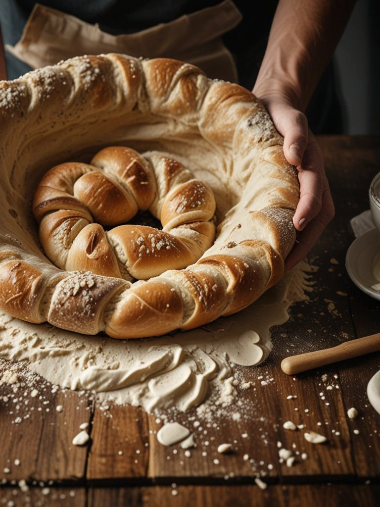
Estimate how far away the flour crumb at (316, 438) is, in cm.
83.7
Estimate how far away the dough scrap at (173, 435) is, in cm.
83.6
